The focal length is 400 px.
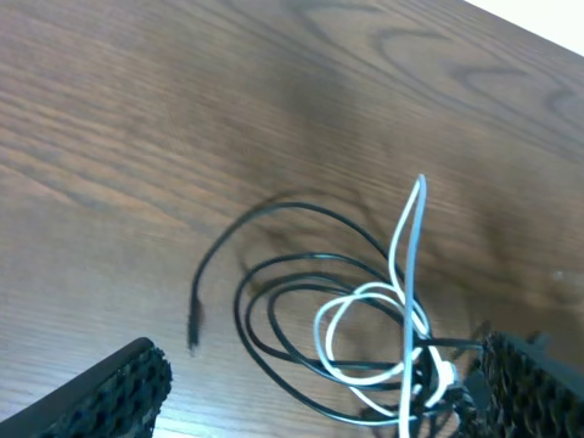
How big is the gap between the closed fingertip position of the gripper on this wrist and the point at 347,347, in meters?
0.27

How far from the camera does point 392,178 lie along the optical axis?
0.39 metres

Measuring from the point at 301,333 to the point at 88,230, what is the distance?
0.622 feet

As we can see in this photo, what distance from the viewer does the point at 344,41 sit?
407 mm

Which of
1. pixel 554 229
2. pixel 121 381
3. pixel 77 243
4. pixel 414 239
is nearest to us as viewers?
pixel 121 381

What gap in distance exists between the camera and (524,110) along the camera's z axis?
0.45 meters

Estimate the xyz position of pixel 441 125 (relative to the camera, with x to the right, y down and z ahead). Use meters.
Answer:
(0.162, -0.101, 0.417)

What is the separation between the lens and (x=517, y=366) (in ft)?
0.26

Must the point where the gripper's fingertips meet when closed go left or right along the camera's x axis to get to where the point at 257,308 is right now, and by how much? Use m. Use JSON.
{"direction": "left", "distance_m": 0.035}

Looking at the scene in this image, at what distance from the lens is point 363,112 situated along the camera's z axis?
39.6 cm

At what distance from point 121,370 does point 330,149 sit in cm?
32.2

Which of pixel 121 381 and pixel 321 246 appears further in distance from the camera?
pixel 321 246

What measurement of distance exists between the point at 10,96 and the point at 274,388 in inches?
12.24

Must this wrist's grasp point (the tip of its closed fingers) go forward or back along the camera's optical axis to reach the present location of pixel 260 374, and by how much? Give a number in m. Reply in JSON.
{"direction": "forward", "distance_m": 0.232}

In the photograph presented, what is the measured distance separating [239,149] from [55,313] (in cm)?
19.1

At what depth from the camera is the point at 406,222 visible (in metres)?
0.39

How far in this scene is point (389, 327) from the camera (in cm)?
36.1

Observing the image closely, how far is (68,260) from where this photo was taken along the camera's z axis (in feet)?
1.02

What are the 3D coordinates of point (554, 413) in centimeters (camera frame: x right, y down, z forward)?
(4.7, 3.5, 6.6)

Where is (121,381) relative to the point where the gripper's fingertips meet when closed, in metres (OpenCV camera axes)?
(-0.040, -0.002, -0.015)

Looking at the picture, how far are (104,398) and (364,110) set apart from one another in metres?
0.37

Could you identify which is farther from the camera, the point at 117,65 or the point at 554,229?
the point at 554,229

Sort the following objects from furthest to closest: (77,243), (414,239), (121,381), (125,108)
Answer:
(414,239)
(125,108)
(77,243)
(121,381)

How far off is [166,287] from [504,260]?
33.7 centimetres

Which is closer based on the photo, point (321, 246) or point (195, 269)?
point (195, 269)

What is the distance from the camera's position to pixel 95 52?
34.3cm

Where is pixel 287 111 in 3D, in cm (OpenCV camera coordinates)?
(-0.3, -10.2, 37.6)
